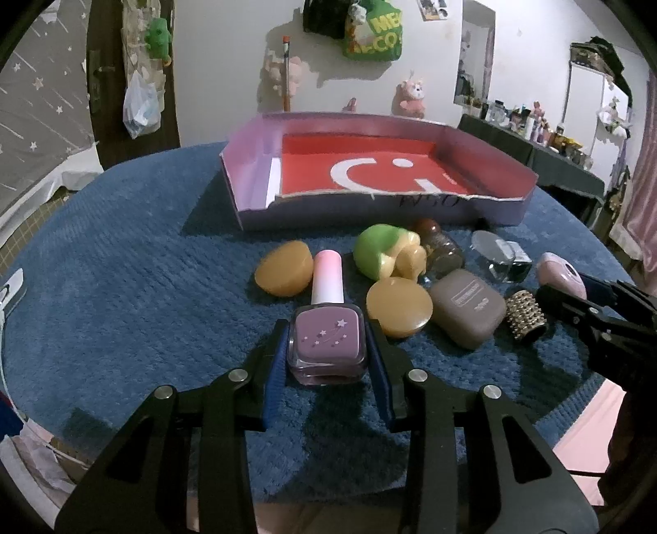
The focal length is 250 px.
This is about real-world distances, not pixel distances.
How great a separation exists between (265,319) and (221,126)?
5.016 feet

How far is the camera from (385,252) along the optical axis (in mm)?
149

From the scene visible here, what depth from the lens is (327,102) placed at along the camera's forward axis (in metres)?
1.26

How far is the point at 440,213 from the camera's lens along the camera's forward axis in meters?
0.21

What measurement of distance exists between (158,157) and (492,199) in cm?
55.7

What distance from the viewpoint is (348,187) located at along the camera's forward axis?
274 millimetres

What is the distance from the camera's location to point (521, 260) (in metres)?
0.16

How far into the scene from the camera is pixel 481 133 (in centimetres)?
119.2

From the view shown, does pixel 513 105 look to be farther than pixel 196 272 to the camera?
Yes

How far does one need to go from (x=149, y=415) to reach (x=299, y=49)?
5.107 feet

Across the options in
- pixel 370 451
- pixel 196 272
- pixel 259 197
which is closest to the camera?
pixel 370 451

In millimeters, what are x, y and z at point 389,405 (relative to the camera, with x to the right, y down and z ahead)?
(19, 43, 65)

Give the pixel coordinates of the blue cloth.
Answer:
[136,263]

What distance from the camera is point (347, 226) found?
21.1 centimetres

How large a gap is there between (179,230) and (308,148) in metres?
0.23

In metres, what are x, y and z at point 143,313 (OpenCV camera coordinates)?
(-0.121, 0.034, 0.134)

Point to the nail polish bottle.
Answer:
[327, 345]

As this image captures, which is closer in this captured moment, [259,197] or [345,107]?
[259,197]

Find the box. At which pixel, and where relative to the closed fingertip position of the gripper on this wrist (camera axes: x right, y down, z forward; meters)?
(255, 193), offset (-0.076, -0.108, 0.127)

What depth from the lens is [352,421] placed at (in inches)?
3.87
